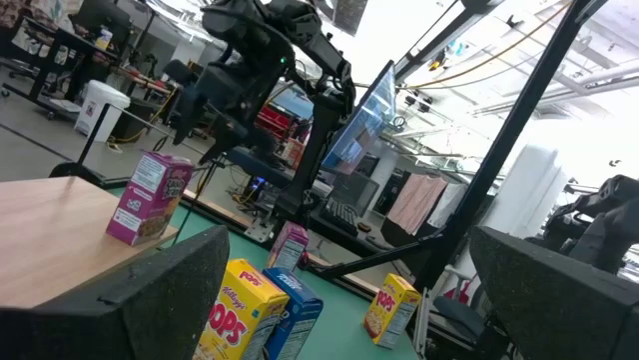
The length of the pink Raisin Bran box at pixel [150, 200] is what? 127 mm.
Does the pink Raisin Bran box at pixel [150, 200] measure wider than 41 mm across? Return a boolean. True
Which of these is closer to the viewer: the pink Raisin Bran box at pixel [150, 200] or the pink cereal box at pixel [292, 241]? The pink Raisin Bran box.
